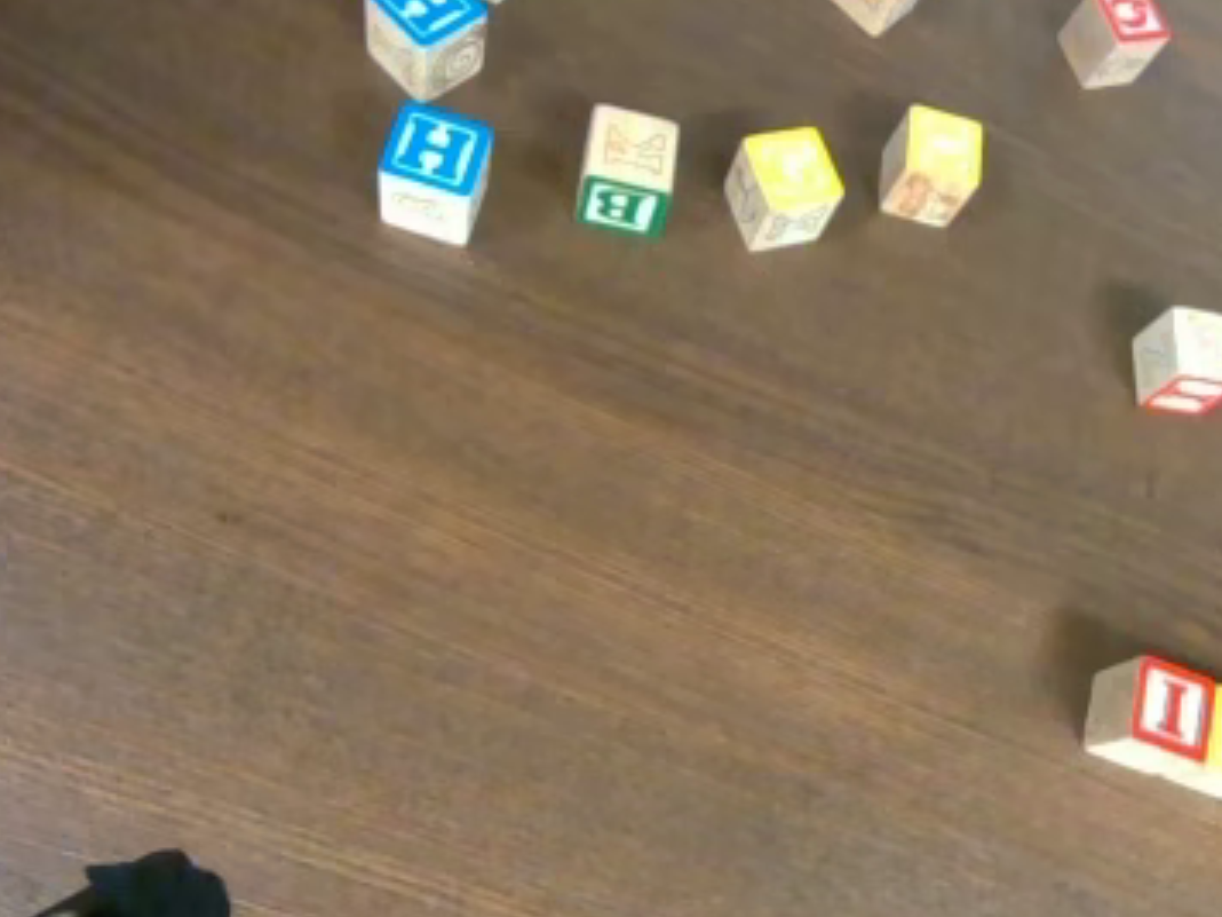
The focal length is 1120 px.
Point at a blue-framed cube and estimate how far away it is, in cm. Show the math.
Position in the image: (437, 163)
Endpoints: (414, 231), (453, 114)
Size in pixels = sqrt((453 - 414)**2 + (231 - 114)**2) = 123 px
Actual size ~ 4.1 cm
Depth = focal length * actual size / size in pixels = 1120 * 4.1 / 123 = 37.3 cm
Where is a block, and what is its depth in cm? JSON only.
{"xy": [420, 8], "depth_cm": 37.8}
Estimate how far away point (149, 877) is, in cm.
8.5
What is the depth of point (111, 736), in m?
0.31
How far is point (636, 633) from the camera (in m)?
0.36
